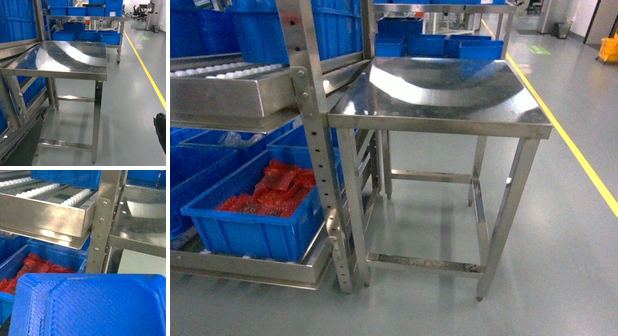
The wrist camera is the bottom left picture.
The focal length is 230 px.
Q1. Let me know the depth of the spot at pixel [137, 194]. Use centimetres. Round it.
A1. About 113 centimetres from the camera.

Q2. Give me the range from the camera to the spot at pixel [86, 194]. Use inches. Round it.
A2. Estimated at 35 inches.

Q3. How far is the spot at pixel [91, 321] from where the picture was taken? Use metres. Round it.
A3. 0.07 metres from the camera.

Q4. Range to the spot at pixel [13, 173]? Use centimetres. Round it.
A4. I'd estimate 103 centimetres.

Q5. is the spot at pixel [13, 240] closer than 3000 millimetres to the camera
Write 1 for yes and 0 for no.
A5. 1

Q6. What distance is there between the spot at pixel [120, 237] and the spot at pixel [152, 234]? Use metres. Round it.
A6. Around 0.13 metres, point to point.

